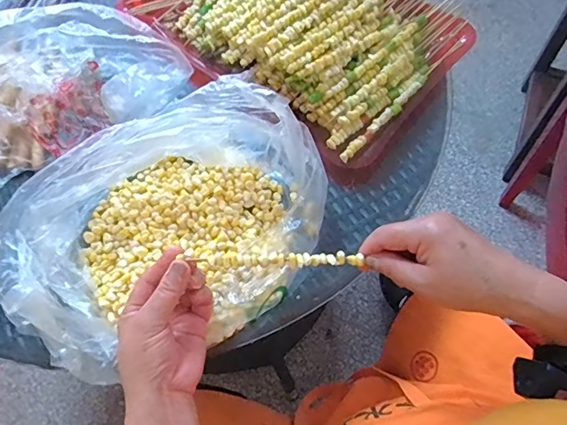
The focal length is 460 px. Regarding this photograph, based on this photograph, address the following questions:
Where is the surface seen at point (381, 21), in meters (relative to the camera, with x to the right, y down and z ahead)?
(0.121, -0.234, 0.573)

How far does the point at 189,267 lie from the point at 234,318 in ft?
0.307

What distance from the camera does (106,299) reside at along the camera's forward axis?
448 mm

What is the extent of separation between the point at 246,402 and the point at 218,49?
47.9 centimetres

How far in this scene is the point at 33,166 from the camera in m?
0.532

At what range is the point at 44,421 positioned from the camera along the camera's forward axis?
1.063m

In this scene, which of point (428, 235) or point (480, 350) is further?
point (480, 350)

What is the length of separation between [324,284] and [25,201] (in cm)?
30.4

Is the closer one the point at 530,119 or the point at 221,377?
the point at 221,377

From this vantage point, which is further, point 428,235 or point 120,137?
point 120,137

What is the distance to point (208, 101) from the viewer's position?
1.447 feet

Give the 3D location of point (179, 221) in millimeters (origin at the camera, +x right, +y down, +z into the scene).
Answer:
(-110, 10, 489)

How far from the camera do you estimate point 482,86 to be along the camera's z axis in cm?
149.2

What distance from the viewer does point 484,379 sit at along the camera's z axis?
546mm

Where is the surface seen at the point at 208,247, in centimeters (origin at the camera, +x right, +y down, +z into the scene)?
(-7.6, 3.6, 46.8)

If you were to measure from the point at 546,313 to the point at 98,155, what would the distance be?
0.419 meters

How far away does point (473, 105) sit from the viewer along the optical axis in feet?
4.798

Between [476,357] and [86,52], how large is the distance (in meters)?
0.608

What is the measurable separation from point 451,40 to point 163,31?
1.251 feet

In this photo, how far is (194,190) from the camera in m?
0.515

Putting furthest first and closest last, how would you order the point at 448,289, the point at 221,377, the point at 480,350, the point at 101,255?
the point at 221,377 > the point at 480,350 > the point at 101,255 > the point at 448,289

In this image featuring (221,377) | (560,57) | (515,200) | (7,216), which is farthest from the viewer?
(560,57)

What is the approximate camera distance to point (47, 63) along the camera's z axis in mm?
558
